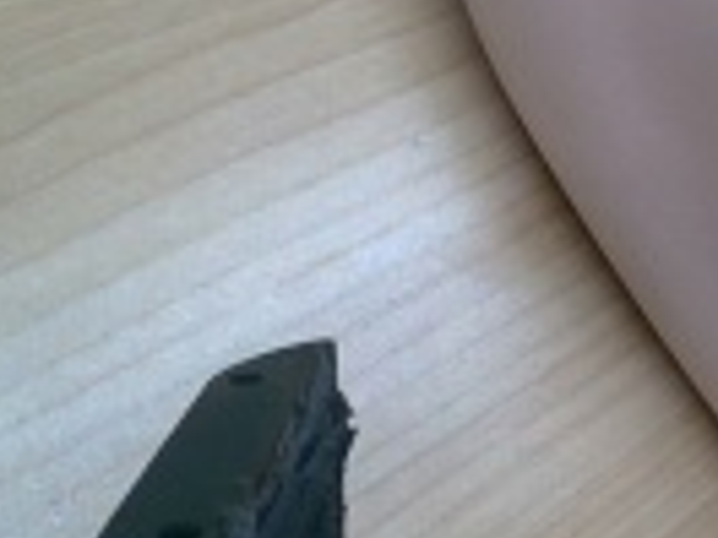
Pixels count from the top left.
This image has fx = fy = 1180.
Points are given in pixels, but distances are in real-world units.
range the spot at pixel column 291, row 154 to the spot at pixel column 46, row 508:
63 mm
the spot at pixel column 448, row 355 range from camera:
173 mm
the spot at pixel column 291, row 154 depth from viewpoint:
182 mm
